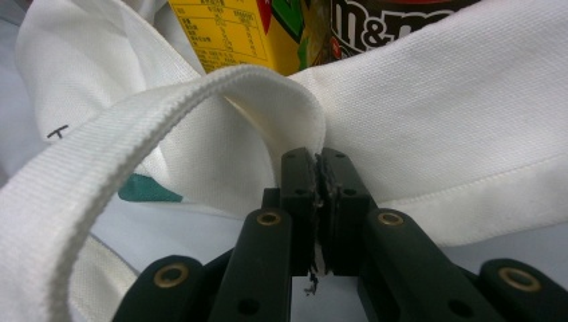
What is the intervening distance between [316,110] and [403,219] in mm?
41

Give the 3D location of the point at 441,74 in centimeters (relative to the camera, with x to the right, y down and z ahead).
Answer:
(5.1, -2.8, 9.4)

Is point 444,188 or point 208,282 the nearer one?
point 208,282

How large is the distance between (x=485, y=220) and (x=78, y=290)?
17.1cm

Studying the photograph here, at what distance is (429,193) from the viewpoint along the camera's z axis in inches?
4.63

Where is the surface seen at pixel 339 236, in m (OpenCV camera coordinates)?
(0.015, 0.020, 0.076)

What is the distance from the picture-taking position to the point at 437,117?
0.338 ft

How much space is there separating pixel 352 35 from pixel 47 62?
0.519 ft

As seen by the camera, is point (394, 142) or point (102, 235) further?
point (102, 235)

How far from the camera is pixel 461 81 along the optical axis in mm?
94

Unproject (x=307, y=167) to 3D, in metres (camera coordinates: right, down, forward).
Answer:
(0.007, 0.002, 0.089)

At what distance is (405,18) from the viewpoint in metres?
0.092

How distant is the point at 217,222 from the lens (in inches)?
5.54

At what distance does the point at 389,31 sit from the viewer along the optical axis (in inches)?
3.84

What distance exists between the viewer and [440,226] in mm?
115

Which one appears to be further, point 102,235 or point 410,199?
point 102,235

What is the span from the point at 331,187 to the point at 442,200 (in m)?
0.061

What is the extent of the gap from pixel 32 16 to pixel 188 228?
0.134 m

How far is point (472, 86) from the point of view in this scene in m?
0.094

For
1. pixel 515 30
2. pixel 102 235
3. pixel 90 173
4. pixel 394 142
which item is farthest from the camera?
pixel 102 235

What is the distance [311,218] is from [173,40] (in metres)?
0.178

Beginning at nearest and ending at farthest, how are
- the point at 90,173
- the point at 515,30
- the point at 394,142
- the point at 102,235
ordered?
the point at 90,173, the point at 515,30, the point at 394,142, the point at 102,235

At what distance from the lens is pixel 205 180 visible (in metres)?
0.121
